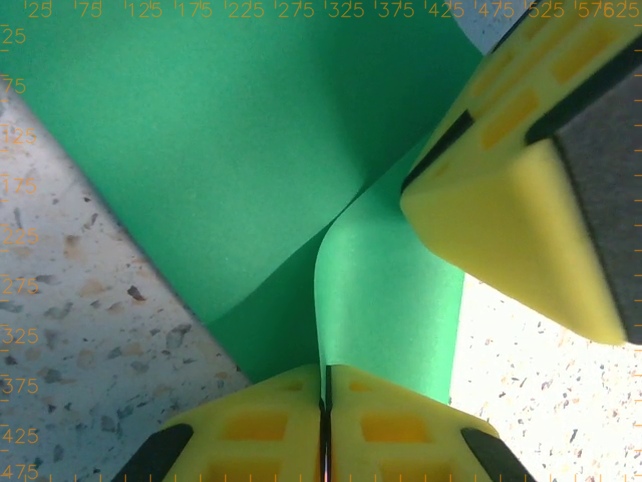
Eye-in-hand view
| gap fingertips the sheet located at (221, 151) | 5.8 cm. |
